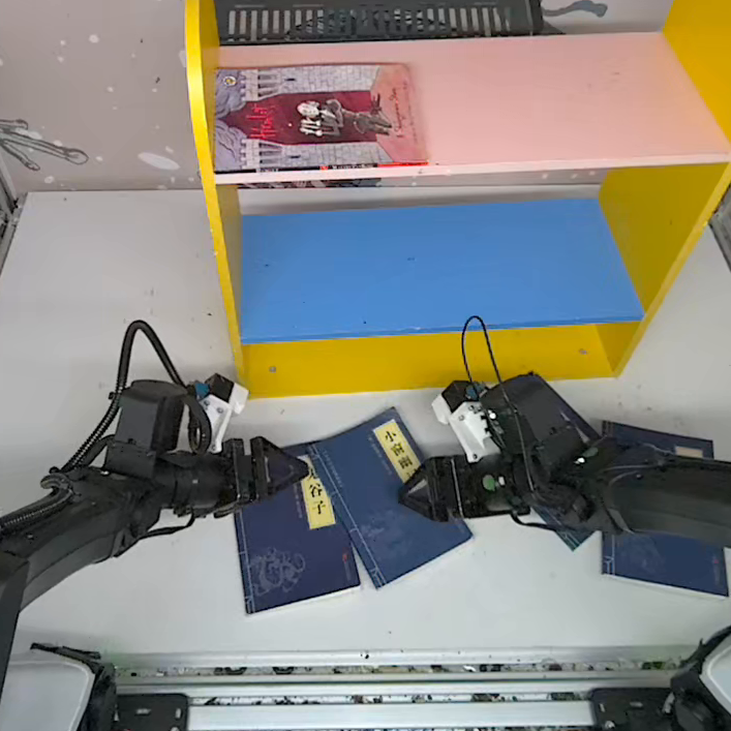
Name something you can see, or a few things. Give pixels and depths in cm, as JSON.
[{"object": "red illustrated book", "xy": [270, 118], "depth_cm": 72.1}, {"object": "yellow shelf with coloured boards", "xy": [565, 181], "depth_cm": 125.6}]
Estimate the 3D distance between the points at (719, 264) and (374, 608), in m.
0.734
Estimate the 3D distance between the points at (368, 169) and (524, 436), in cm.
29.4
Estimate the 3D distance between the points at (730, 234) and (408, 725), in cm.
90.9
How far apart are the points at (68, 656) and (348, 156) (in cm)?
50.7
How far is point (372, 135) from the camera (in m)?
0.711
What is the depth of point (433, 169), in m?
0.696
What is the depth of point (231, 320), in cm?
85.3
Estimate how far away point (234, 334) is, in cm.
88.0
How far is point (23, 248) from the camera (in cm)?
118.3
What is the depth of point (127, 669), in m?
0.817
